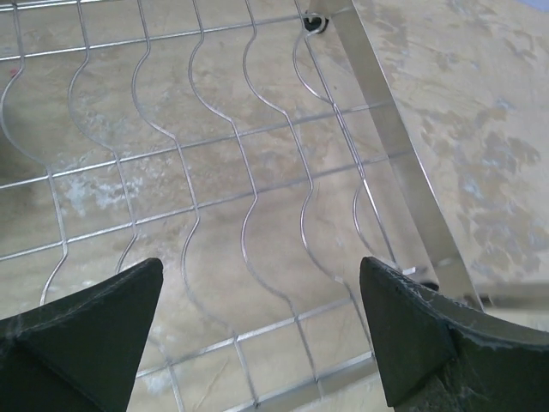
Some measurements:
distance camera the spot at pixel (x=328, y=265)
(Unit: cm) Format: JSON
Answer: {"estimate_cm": 25.9}
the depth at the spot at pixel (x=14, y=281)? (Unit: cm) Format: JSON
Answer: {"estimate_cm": 21.9}
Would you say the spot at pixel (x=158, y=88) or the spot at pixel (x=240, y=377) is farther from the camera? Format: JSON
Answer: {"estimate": "spot at pixel (x=158, y=88)"}
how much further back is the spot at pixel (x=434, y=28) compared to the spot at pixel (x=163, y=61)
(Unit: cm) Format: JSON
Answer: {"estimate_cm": 6.1}
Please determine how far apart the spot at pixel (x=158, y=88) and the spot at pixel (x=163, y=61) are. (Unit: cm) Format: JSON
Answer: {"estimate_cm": 2.6}
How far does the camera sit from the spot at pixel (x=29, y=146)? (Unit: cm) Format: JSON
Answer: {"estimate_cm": 24.2}
